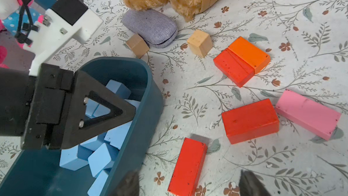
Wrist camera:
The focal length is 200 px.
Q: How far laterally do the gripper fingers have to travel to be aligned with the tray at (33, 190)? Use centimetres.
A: 22.4 cm to the left.
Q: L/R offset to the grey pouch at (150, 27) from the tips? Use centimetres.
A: 7.8 cm to the left.
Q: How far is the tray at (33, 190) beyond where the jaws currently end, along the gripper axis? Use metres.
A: Around 0.114 m.
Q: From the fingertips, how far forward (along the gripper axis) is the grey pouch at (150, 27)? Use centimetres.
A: Around 30.4 cm.
